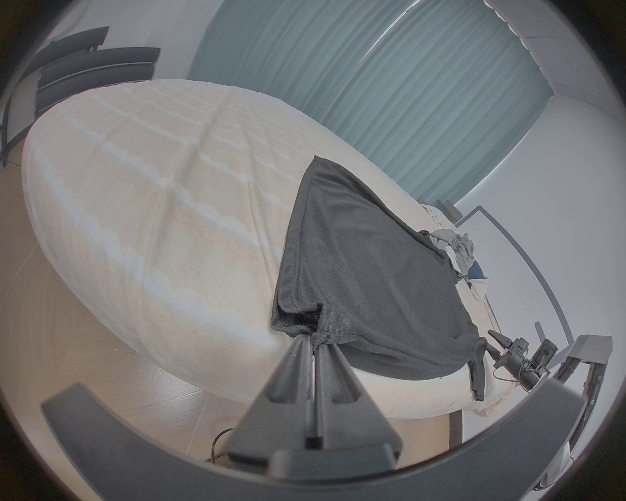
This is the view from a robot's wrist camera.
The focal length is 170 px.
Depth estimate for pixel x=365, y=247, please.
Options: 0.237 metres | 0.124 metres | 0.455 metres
0.237 metres

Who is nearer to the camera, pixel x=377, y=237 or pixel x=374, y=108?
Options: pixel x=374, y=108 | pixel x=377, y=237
pixel x=377, y=237

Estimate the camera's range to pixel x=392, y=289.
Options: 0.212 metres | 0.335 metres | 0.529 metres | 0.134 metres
0.212 metres

